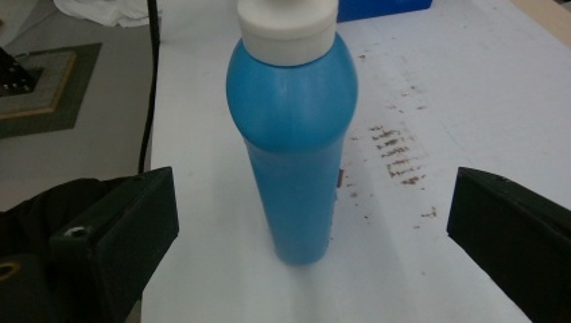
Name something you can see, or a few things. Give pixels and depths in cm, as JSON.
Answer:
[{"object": "bottle", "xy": [292, 150], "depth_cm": 10.9}]

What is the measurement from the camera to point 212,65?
1.218 feet

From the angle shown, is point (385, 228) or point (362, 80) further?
point (362, 80)

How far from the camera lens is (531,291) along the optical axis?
0.220ft

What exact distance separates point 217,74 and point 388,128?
0.212 m

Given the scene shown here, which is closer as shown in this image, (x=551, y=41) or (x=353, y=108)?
(x=353, y=108)

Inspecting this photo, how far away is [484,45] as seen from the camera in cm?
36.6

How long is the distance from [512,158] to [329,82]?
0.858 ft

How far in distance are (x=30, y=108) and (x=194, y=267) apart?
4.972 feet

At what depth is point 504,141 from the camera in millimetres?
283

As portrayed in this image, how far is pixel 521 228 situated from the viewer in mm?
68

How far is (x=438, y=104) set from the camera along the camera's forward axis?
0.314m

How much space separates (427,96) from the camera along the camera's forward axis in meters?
0.322

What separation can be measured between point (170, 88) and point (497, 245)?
0.355m

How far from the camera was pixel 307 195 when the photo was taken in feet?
0.454

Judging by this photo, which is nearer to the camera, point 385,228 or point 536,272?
point 536,272

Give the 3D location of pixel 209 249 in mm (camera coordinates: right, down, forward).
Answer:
(-62, 73, 240)

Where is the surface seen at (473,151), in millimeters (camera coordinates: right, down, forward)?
(180, -9, 279)
